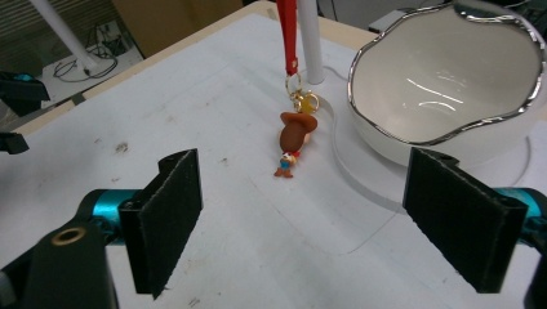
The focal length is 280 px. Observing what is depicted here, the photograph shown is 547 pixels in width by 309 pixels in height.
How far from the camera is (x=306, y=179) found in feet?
0.892

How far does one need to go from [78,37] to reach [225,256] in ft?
7.468

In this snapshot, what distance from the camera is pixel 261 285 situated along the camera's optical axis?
0.218 meters

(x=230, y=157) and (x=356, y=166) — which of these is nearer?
(x=356, y=166)

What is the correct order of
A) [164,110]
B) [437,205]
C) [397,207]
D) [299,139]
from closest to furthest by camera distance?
[437,205], [397,207], [299,139], [164,110]

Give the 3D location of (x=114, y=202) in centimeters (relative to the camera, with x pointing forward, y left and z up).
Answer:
(7.3, 4.1, -1.2)

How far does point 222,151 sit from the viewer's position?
320 mm

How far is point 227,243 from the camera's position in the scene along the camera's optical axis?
245 millimetres

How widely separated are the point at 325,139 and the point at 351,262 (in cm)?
13.0

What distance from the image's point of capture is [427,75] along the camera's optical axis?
0.831 feet

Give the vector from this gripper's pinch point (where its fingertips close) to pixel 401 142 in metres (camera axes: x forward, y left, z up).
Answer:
(0.081, -0.081, 0.017)

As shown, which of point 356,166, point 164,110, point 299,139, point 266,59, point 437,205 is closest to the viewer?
point 437,205

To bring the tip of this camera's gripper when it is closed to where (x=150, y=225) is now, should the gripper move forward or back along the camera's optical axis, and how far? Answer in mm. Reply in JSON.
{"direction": "back", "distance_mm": 44}

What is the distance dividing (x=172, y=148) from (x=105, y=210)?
0.928 ft

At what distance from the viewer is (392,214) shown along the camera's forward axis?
23.2 centimetres

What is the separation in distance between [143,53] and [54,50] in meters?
0.932

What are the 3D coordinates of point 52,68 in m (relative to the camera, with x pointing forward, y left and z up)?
(1.934, 1.534, 0.603)

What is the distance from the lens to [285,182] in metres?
0.275

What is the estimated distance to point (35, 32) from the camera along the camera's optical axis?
1998 mm

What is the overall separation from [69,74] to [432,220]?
227.7 centimetres

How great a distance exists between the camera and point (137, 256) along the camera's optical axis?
67 mm

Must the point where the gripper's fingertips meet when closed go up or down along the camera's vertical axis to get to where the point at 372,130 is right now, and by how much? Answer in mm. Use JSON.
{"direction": "up", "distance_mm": 27}

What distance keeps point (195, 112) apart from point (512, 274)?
0.357m

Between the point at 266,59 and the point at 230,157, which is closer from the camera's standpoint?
the point at 230,157

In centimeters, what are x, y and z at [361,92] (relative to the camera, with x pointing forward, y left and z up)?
(24.9, -8.0, 5.6)

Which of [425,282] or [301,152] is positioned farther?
[301,152]

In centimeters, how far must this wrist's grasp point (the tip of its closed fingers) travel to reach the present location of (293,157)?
16.8
